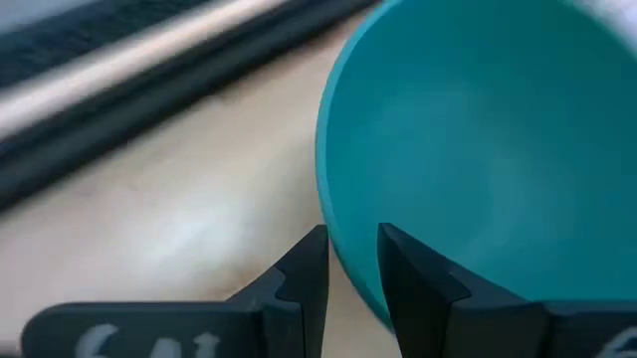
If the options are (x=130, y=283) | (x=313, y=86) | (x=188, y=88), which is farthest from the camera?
(x=313, y=86)

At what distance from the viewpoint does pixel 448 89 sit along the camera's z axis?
158mm

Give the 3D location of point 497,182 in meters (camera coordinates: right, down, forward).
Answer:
(0.088, 0.000, 0.161)

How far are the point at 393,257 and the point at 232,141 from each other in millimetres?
100

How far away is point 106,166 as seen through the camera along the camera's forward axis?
13.6cm

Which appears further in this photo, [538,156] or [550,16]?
[538,156]

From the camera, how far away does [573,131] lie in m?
0.150

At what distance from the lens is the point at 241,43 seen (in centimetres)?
15.8

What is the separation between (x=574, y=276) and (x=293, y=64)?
0.165 metres

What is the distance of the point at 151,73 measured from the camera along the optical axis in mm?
140

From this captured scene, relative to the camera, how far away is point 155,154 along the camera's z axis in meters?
0.143

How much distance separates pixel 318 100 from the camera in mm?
173

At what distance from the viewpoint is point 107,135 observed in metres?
0.134

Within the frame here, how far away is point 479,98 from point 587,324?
147mm

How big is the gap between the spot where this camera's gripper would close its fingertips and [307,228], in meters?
0.047

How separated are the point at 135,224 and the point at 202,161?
38 mm

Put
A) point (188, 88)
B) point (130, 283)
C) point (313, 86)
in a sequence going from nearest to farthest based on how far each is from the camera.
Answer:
point (130, 283), point (188, 88), point (313, 86)

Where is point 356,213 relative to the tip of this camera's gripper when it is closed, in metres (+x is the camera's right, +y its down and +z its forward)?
(0.005, -0.006, 0.027)

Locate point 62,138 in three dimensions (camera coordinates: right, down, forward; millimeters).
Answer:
(-101, -17, 124)

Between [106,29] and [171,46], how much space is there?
0.032 m

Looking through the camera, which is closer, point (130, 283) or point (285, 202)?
point (130, 283)

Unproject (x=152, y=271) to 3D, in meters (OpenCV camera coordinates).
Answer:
(-0.069, 0.037, 0.131)

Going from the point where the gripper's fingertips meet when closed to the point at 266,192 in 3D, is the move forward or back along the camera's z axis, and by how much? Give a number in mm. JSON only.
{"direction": "forward", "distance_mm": 43}

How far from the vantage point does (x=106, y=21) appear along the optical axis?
0.490 feet

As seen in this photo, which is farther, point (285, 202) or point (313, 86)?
point (313, 86)

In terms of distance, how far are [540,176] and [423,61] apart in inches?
3.19

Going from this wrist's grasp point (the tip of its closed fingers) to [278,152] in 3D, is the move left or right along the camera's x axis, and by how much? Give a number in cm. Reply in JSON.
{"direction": "left", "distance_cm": 3.1}
